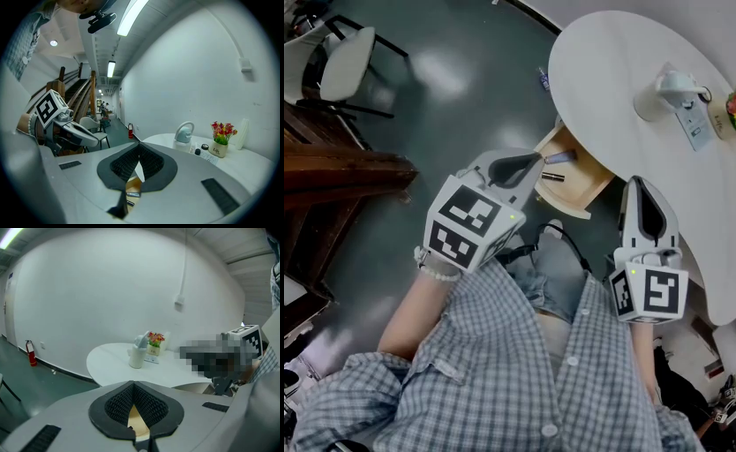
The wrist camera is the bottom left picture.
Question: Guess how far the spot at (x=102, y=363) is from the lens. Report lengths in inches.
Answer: Around 15.0 inches.

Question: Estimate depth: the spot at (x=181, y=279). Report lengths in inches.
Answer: Around 27.8 inches.

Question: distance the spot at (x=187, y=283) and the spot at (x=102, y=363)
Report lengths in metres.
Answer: Around 1.129 metres.

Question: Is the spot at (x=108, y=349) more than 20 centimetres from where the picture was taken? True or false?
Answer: True.

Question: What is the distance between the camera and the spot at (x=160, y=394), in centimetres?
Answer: Around 6.8 centimetres.

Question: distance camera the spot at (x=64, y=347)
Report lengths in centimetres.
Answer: Around 74.4 centimetres.

